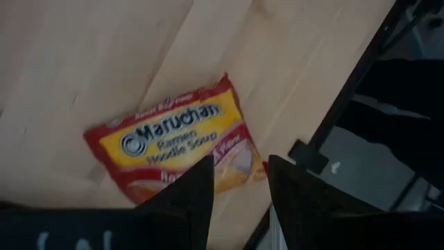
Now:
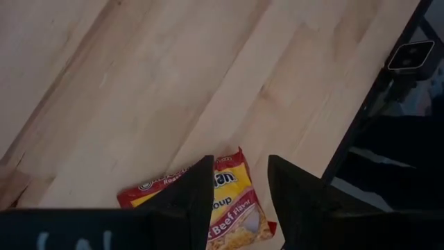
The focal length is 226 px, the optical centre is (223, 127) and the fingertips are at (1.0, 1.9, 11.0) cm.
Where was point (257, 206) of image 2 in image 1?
[248, 143]
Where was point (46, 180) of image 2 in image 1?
out of view
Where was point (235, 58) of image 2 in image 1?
out of view
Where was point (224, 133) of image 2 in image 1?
[207, 59]
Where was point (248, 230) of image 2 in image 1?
[239, 170]
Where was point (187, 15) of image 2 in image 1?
out of view
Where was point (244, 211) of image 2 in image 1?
[233, 148]
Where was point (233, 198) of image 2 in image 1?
[219, 134]
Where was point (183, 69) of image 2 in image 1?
out of view
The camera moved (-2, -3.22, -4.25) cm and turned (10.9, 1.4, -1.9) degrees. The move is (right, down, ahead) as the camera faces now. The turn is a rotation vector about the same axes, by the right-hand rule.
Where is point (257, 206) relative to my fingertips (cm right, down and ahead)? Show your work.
In image 1: (248, 143)
Lens distortion: small
Without the rotation = (248, 143) rotated by (-10.9, -1.4, 1.9) degrees = (242, 188)
Disparity in y = 188 - 206 = -18 px
Pixels from centre = 188 - 127 = 61 px
Depth = (focal length × move down - pixels from centre × move ahead) / disparity = (226 × (-3.22) - 61 × (-4.25)) / (-18) = (-727.72 - (-259.25)) / (-18) = -468.47 / (-18) = 26.0 cm
Right of the camera = (x - centre x) × depth / focal length = (257 - 223) × 26.0 / 226 = 3.9 cm
Down from the camera = (y - centre y) × depth / focal length = (206 - 127) × 26.0 / 226 = 9.1 cm
Offset = (right, down, depth) - fingertips = (3.9, 9.1, 26.0) - (1.0, 1.9, 11.0) = (2.9, 7.2, 15.0) cm
Would the fingertips close on that exact spot? no
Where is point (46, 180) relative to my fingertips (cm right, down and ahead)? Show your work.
In image 1: out of view, so can't triangulate
Estimated depth ≈ 21.6 cm
Right of the camera ≈ -17.3 cm
Down from the camera ≈ 5.2 cm
Offset = (right, down, depth) - fingertips = (-17.3, 5.2, 21.6) - (1.0, 1.9, 11.0) = (-18.3, 3.3, 10.6) cm
Would the fingertips close on that exact spot? no
